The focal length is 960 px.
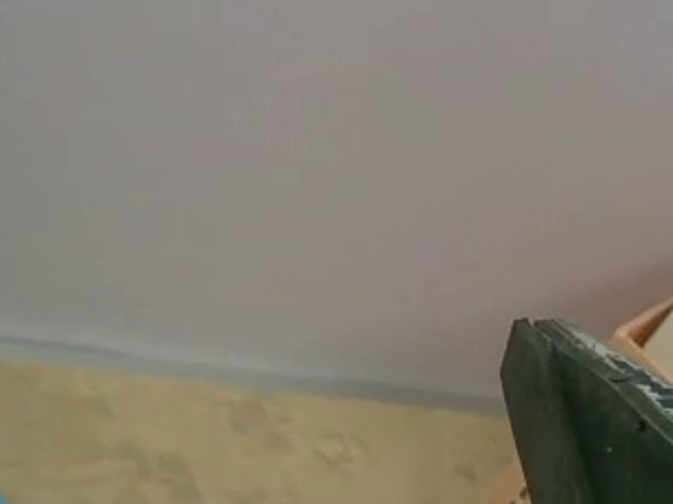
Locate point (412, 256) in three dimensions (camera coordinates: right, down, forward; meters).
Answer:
(0.063, 0.003, 0.829)

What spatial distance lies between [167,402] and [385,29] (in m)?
0.367

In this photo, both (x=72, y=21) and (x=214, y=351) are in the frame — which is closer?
(x=72, y=21)

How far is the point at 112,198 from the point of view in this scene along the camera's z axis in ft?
2.394

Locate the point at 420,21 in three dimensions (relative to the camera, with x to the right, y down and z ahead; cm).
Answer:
(5.9, -16.4, 67.0)

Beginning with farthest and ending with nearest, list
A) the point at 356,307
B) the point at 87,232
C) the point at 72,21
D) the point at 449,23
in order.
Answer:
the point at 356,307 > the point at 87,232 > the point at 449,23 > the point at 72,21

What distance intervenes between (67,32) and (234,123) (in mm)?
139

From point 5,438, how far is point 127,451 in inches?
3.76

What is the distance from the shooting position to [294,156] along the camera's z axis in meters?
0.733

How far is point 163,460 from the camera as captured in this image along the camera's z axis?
77.5 centimetres

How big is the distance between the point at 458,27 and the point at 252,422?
15.03 inches

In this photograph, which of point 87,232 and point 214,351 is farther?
point 214,351

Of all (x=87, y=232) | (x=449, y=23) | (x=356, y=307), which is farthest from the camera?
(x=356, y=307)

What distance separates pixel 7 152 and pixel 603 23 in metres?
0.447

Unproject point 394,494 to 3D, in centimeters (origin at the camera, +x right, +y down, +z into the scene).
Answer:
(4.8, 20.6, 84.0)

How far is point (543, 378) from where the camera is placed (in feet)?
0.470

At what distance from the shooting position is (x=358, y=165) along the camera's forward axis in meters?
0.749

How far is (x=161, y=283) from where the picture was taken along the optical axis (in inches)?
31.37

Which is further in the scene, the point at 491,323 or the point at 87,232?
the point at 491,323

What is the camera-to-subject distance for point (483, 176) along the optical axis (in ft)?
2.556

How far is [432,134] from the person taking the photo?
741mm

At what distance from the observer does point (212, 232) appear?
0.769 m

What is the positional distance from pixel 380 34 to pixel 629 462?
0.591 meters
